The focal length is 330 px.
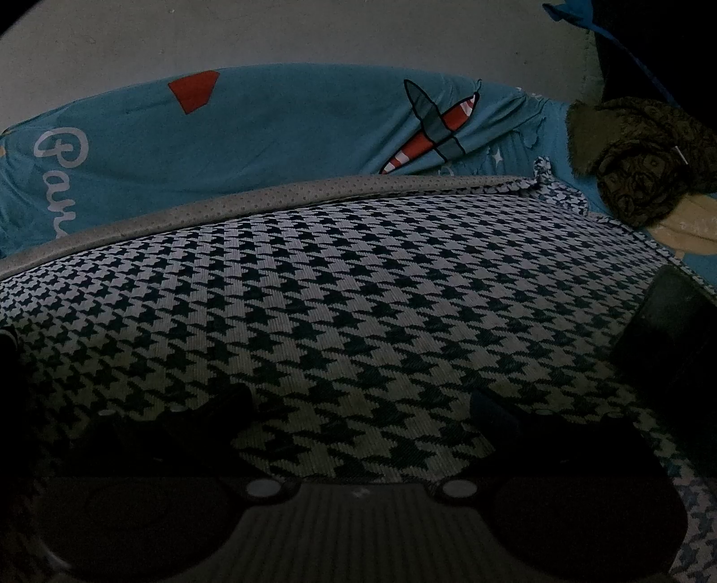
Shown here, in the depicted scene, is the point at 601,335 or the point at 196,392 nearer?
the point at 196,392

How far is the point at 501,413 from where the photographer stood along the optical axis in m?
0.10

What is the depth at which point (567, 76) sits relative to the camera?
0.53 metres

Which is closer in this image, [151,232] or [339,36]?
[151,232]

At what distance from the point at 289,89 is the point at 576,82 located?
71.4 cm

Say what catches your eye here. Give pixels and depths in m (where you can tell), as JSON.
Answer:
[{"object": "olive furry garment", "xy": [641, 148]}, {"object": "houndstooth blanket", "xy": [359, 292], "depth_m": 0.216}]

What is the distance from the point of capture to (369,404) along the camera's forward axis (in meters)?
0.15

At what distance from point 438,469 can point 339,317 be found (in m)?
0.10

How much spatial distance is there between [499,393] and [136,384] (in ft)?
0.62

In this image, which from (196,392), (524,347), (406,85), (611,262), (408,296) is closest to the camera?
(196,392)

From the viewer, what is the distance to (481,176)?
1.413ft

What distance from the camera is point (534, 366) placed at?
168 millimetres

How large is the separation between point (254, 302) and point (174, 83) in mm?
295

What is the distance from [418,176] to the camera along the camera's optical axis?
39.6 cm

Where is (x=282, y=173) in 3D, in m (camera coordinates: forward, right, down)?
(0.344, -0.088, -0.152)

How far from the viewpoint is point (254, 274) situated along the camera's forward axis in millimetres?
228

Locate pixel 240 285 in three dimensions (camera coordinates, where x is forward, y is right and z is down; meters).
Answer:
(0.218, -0.082, -0.017)

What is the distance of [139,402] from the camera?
0.14 meters
